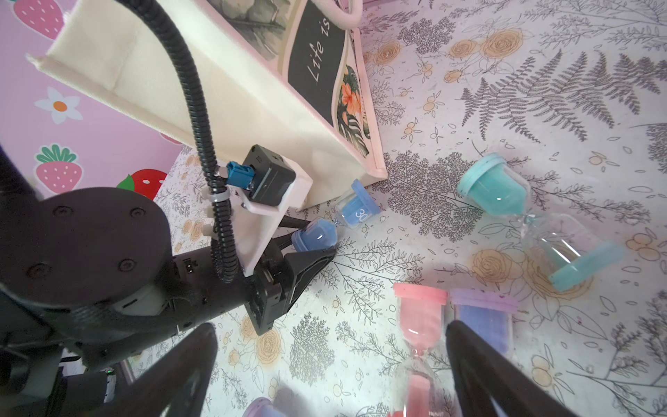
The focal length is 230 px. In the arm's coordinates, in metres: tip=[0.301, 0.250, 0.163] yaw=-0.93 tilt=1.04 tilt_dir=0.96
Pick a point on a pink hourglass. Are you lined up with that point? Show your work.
Pink hourglass: at (419, 317)
Spot straight below the gripper: (403, 339)
Error right in the picture ≈ 0.017 m
Error up in the picture ≈ 0.013 m
Picture right, in the arm's axes = (cos(yaw), sin(yaw)) = (cos(-0.93), sin(-0.93)) = (0.598, -0.802)
Picture up, in the arm's axes = (-sin(yaw), cos(yaw)) = (0.802, 0.598)
Move = error right × picture right + error up × picture up = 0.017 × (0.598, -0.802) + 0.013 × (0.802, 0.598) = (0.021, -0.006) m
Goal = tip + move = (0.301, 0.250) + (0.021, -0.006) = (0.322, 0.244) m
Distance to move = √(0.021² + (-0.006)²) = 0.022 m
Lined up (within 0.02 m)? 0.022 ≥ 0.02, so no
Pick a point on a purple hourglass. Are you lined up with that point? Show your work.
Purple hourglass: at (483, 317)
Spot straight below the gripper: (403, 339)
Error right in the picture ≈ 0.060 m
Error up in the picture ≈ 0.012 m
Picture right, in the arm's axes = (cos(yaw), sin(yaw)) = (cos(-0.93), sin(-0.93)) = (0.598, -0.802)
Picture up, in the arm's axes = (-sin(yaw), cos(yaw)) = (0.802, 0.598)
Move = error right × picture right + error up × picture up = 0.060 × (0.598, -0.802) + 0.012 × (0.802, 0.598) = (0.046, -0.041) m
Goal = tip + move = (0.301, 0.250) + (0.046, -0.041) = (0.347, 0.209) m
Distance to move = √(0.046² + (-0.041)²) = 0.062 m
Lined up (within 0.02 m)? 0.062 ≥ 0.02, so no
